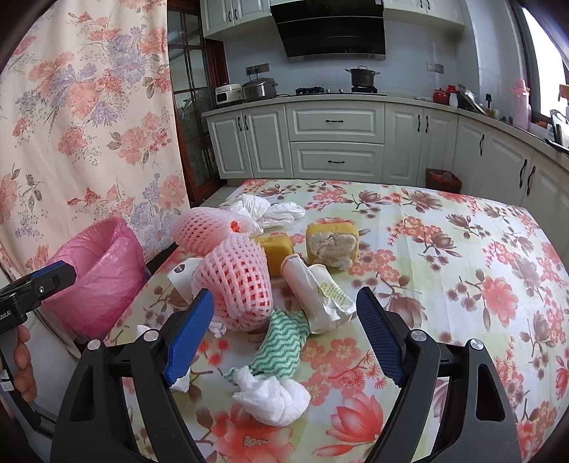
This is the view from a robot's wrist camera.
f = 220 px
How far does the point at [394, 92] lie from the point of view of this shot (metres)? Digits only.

1.468

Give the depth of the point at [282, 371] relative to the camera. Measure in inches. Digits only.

6.1

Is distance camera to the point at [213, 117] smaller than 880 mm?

no

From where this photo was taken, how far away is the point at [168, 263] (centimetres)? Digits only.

33.0

